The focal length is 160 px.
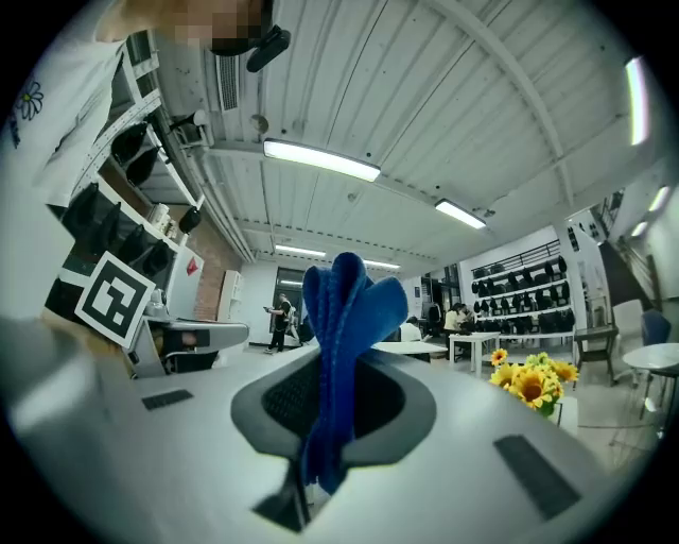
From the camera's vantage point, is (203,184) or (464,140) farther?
(203,184)

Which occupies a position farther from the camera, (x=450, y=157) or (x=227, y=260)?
(x=227, y=260)

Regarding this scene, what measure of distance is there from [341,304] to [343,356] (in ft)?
0.102

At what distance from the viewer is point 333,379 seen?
8.0 centimetres

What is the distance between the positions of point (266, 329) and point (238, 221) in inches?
118.64

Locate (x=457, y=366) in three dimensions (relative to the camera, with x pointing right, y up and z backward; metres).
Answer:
(2.410, -2.009, -2.542)

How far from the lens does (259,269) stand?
4.620 meters

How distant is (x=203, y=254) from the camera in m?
2.307

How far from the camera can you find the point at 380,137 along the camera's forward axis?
1.444 meters

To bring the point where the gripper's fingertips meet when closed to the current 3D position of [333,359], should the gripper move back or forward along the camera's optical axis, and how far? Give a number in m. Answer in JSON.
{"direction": "back", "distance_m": 0.022}

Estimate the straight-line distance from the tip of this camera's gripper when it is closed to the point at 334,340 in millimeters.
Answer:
21

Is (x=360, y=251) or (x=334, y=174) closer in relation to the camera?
(x=334, y=174)

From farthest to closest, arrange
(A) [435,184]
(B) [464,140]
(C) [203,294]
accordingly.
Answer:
(C) [203,294] → (A) [435,184] → (B) [464,140]

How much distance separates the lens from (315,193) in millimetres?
2386

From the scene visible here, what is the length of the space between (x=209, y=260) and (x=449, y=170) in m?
4.214

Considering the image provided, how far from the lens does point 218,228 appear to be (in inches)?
107.59

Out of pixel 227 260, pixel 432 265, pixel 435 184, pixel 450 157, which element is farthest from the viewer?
pixel 432 265

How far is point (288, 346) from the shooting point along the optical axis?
159.15 inches

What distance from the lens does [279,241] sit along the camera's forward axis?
3929mm

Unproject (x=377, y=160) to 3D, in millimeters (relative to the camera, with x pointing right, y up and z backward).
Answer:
(457, 1333, -1746)

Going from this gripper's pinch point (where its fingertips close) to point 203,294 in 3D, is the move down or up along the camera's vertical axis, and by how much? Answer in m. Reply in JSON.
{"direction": "down", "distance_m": 0.438}

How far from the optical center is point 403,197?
202.5 cm

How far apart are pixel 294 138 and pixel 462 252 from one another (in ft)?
15.044

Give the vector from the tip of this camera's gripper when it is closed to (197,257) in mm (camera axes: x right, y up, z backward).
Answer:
(-1477, 163, -1231)

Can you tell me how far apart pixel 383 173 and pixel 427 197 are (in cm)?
79.9

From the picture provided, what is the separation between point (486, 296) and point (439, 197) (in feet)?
7.330

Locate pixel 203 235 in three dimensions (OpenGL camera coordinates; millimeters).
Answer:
(-2353, 564, -2218)
